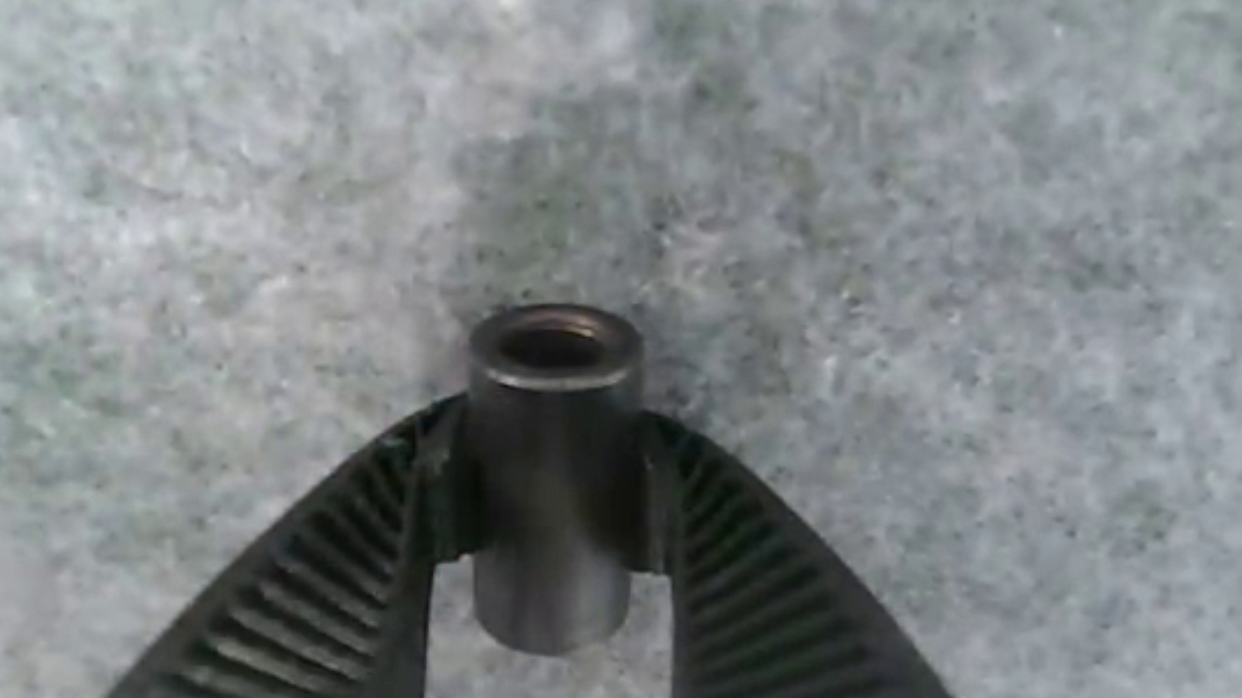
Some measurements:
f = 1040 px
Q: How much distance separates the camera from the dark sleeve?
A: 4.3 inches
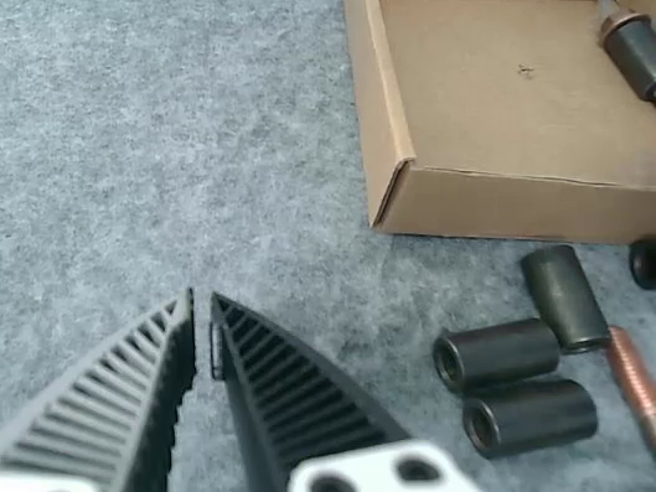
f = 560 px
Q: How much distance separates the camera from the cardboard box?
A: 7.8 inches
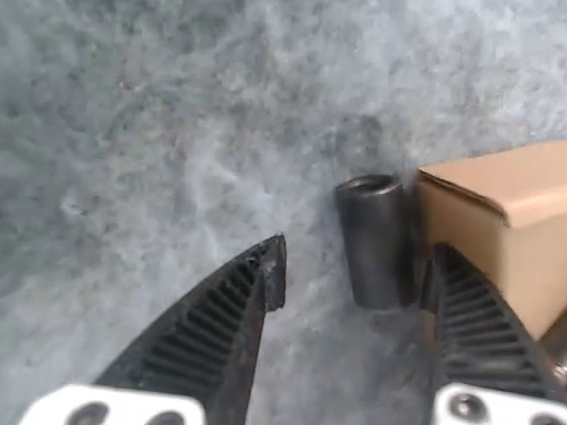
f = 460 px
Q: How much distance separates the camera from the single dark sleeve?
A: 5.0 inches
